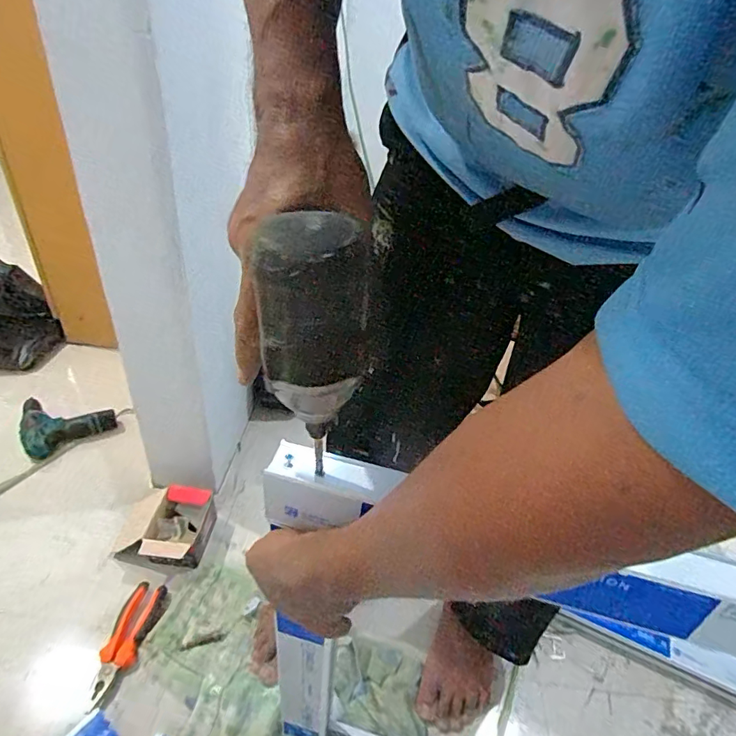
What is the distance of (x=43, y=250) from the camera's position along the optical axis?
4.100 ft

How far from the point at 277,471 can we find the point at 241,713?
0.57m

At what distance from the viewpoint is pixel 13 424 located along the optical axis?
1.28 m

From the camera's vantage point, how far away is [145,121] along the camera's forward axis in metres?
0.62

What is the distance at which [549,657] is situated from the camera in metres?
0.83

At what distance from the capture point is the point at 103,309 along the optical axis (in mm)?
1409

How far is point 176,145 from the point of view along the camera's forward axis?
0.65 meters

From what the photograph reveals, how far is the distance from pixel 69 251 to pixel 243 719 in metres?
1.20

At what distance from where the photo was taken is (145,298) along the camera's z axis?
77.5cm

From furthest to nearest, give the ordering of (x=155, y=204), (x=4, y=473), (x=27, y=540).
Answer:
(x=4, y=473), (x=27, y=540), (x=155, y=204)

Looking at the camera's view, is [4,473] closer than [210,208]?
No

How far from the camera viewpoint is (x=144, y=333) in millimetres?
822

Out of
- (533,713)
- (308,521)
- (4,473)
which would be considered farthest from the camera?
(4,473)

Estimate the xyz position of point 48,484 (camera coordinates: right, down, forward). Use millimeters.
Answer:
(-679, 248, 1024)

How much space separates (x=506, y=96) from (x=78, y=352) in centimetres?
155.8

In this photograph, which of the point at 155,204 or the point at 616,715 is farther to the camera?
the point at 616,715

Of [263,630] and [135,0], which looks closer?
[135,0]

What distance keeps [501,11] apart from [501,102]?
42mm

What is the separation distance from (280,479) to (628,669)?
0.82 metres

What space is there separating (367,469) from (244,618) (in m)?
0.62

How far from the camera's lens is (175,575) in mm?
883

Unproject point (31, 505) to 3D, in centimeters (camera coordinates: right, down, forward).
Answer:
(-68.9, 28.2, 98.5)

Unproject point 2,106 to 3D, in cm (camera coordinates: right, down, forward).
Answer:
(-80.1, -57.4, 105.5)
